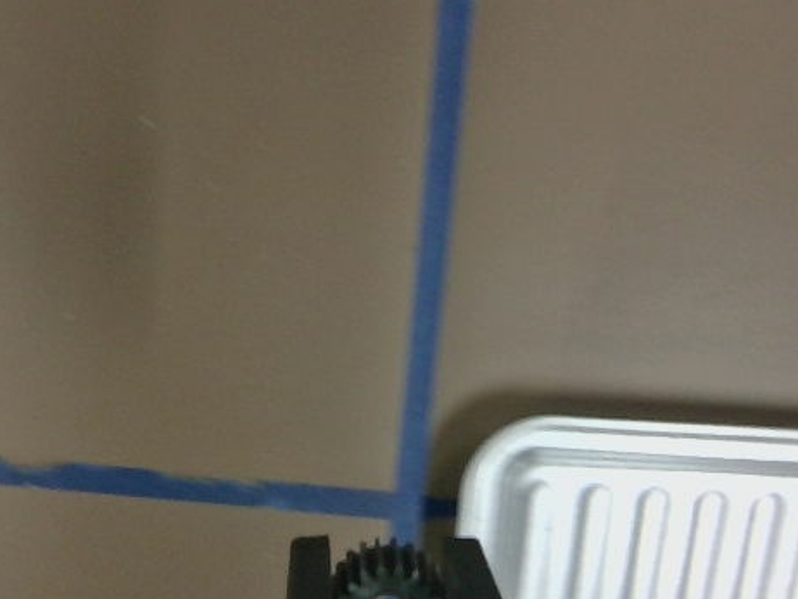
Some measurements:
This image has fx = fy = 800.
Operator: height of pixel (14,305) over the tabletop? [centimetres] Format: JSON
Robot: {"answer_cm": 0.0}
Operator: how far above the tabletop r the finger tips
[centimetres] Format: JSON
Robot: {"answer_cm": 11.3}
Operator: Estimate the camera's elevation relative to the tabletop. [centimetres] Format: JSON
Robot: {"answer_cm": 26.0}
